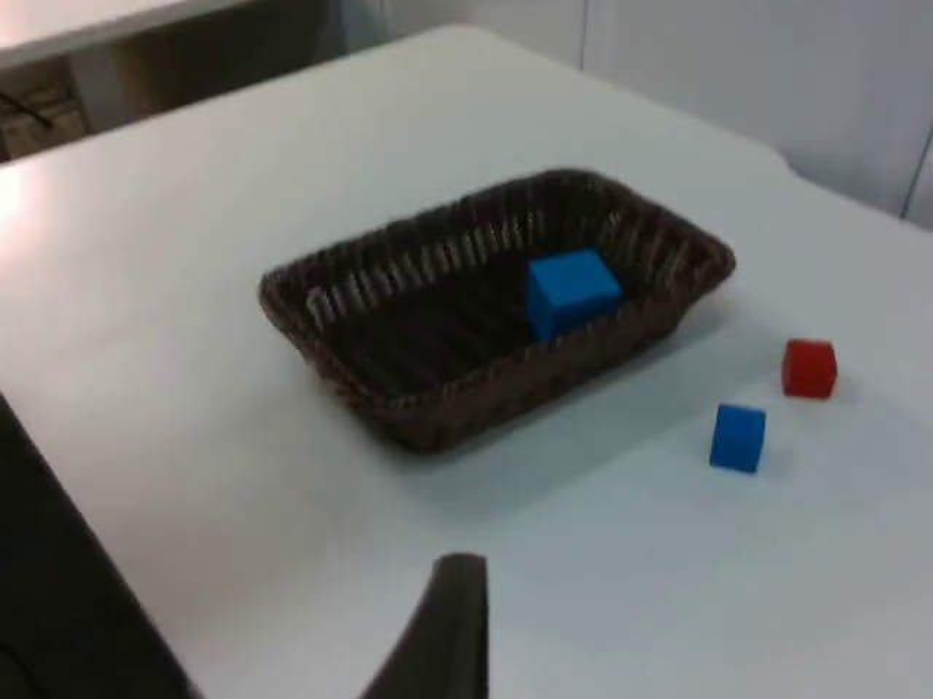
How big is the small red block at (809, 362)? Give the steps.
Real size ≈ 3.8 cm
Opposite edges: (809, 340), (809, 396)
Size in pixels = 396 − 340 = 56 px
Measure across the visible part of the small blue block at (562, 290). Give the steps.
Real size ≈ 6.0 cm
Opposite edges: (528, 307), (608, 268)
Size in pixels = √((608 − 528)² + (307 − 268)²) = 89 px
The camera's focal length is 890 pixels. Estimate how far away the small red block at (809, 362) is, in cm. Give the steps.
Distance from the camera = focal length × real size ÷ size in pixels = 890 × 3.8 ÷ 56 = 60.4 cm
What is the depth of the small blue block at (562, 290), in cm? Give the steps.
Distance from the camera = focal length × real size ÷ size in pixels = 890 × 6.0 ÷ 89 = 60.0 cm
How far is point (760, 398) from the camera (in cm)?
60.0
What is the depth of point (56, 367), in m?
0.64
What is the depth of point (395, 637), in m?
0.47
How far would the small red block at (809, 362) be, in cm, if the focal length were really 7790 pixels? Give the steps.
Distance from the camera = focal length × real size ÷ size in pixels = 7790 × 3.8 ÷ 56 = 528.6 cm
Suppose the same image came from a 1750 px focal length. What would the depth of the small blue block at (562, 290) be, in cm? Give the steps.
Distance from the camera = focal length × real size ÷ size in pixels = 1750 × 6.0 ÷ 89 = 118.0 cm
